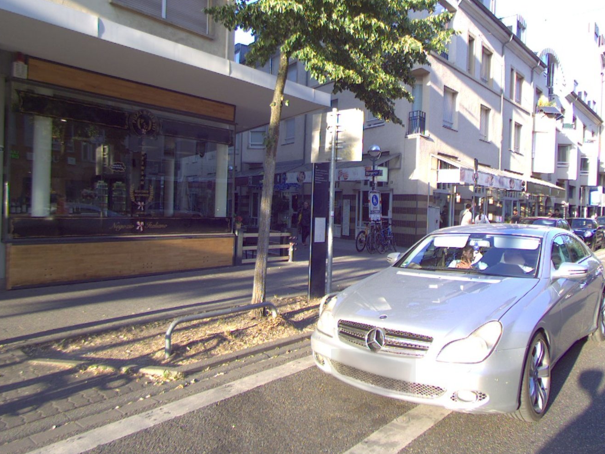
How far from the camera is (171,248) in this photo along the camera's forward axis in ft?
30.8

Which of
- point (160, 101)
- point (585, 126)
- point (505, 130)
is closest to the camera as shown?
point (160, 101)

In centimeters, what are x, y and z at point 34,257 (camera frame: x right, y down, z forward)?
(-439, 47, 754)

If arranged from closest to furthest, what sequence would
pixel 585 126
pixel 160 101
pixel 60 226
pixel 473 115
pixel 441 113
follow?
pixel 60 226 < pixel 160 101 < pixel 441 113 < pixel 473 115 < pixel 585 126

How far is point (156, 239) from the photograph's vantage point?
29.9 feet

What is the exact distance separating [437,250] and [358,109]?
2.32m

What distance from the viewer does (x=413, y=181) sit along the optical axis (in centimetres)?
1741

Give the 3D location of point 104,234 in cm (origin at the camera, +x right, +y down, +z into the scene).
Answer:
(-361, 13, 835)

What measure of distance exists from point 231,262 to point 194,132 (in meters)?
2.93

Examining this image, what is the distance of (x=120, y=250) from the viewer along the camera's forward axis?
8.59 meters

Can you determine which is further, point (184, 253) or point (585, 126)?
point (585, 126)

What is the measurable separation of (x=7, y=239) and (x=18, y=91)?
10.2 ft

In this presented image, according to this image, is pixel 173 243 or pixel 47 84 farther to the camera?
pixel 173 243

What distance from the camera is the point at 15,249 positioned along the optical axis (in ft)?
24.0

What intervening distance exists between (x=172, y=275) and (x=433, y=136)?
12505 mm

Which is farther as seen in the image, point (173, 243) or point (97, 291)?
point (173, 243)

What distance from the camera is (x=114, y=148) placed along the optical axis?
58.9ft

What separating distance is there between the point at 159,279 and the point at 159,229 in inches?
43.6

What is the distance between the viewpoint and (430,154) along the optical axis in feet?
58.1

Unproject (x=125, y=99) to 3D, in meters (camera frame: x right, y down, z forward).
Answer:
(-3.31, -2.28, 8.45)

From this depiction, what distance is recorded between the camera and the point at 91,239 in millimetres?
8133

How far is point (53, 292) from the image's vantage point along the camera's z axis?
23.8ft

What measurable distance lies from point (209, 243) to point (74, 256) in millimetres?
2852
